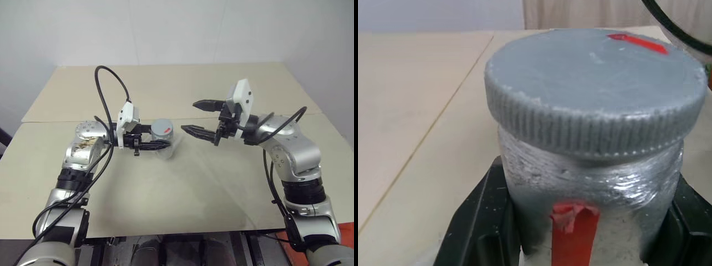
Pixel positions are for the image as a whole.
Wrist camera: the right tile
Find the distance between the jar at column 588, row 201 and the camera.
about 5.6 centimeters
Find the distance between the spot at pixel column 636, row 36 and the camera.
about 7.2 centimeters
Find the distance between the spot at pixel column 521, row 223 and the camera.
about 7.0 centimeters
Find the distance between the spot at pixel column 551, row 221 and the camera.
about 6.1 centimeters
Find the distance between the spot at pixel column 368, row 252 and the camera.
about 23.2 centimeters
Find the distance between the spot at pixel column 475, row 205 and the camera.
about 6.6 centimeters
